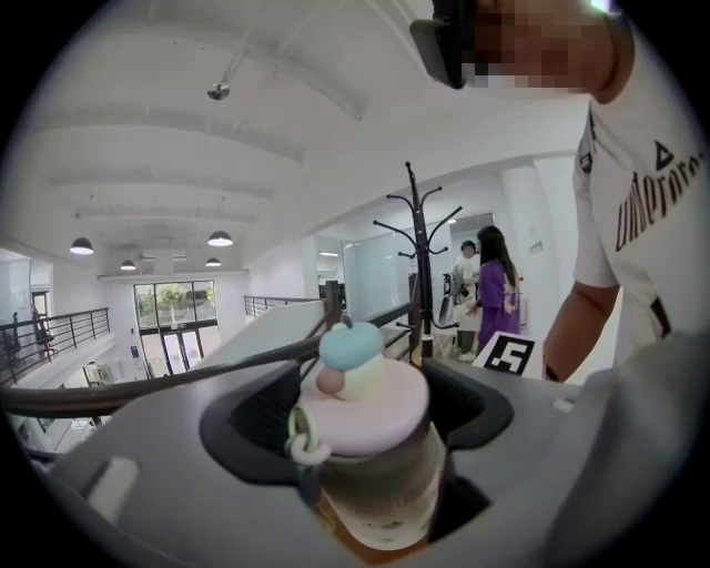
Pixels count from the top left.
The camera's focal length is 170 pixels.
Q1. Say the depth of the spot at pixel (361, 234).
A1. around 14.1 feet

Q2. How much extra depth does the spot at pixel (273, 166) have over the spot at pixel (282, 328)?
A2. around 2.3 feet

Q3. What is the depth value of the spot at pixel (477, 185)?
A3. around 8.3 feet

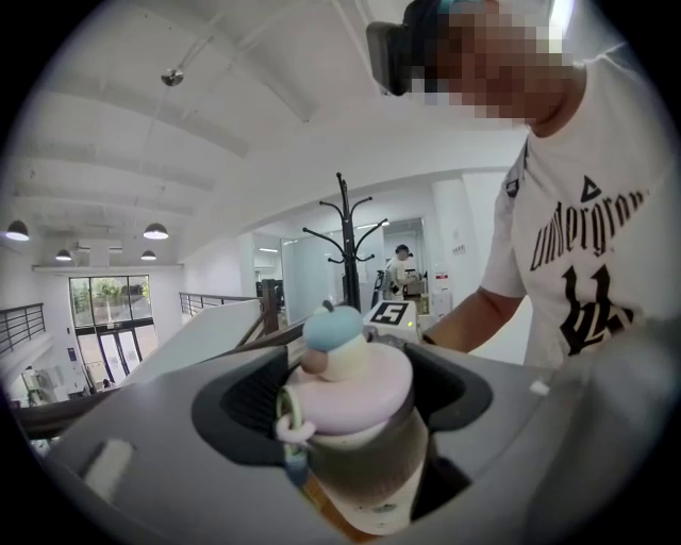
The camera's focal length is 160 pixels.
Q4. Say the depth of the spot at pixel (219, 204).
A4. around 9.2 feet

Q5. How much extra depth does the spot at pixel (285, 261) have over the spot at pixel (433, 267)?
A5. around 4.3 feet

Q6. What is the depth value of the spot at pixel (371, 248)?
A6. around 11.7 feet

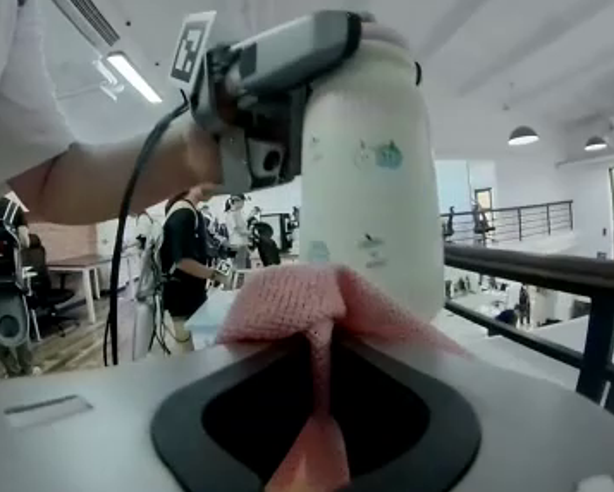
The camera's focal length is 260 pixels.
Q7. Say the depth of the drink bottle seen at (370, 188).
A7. around 0.4 feet

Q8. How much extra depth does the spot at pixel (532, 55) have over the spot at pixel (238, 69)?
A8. around 8.2 feet

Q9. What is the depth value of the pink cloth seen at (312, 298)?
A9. around 0.3 feet

